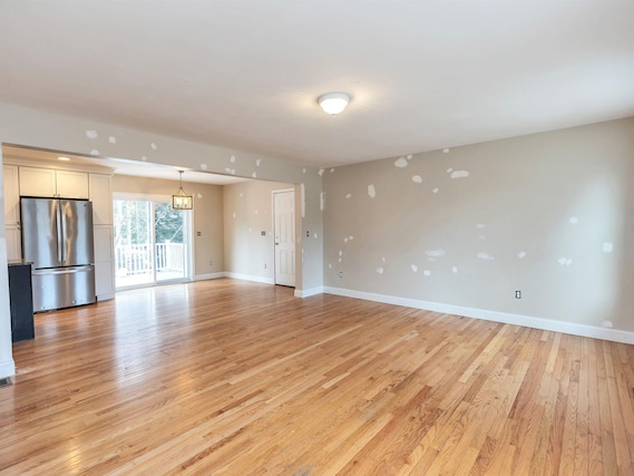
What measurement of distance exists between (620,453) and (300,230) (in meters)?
4.81

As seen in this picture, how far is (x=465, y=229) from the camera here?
4784 mm

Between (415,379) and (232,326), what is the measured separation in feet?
8.09

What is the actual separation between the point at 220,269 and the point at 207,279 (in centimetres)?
50

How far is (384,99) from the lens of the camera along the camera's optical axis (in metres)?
2.96

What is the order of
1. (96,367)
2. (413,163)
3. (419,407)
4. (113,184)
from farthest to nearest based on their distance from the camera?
(113,184), (413,163), (96,367), (419,407)

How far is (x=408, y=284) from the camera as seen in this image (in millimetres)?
5391

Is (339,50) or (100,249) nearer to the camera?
(339,50)

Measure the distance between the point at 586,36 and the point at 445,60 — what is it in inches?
30.9

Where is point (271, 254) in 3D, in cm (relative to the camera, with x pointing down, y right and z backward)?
(39, -107, -762)

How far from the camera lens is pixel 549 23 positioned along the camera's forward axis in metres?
1.91

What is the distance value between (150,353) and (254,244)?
472cm

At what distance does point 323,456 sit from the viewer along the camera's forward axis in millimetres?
1900

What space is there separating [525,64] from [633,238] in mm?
2653

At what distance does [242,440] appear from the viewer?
2.02 m

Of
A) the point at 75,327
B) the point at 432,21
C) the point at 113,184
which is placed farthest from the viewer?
the point at 113,184

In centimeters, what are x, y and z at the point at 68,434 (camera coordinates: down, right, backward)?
(125, -159, -204)

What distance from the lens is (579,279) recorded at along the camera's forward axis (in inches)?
157

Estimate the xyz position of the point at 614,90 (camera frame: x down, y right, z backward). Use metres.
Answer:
(-1.26, 2.54, -2.92)

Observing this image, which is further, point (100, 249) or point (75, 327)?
point (100, 249)

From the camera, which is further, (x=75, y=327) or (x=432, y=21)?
(x=75, y=327)

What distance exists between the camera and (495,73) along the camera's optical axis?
98.5 inches

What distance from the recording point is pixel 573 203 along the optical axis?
4.01 m
